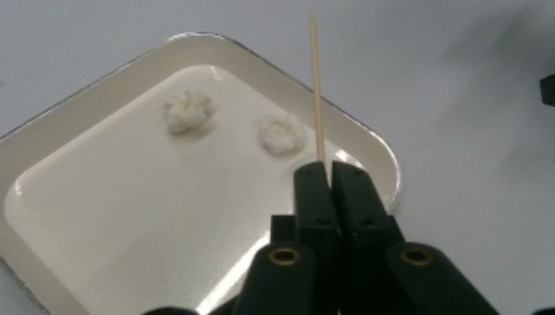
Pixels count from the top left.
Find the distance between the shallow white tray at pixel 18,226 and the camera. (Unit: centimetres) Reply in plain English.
Approximately 17.0 cm.

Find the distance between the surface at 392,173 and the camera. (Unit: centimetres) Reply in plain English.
Approximately 18.2 cm.

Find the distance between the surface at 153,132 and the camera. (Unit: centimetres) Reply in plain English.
Approximately 20.3 cm.

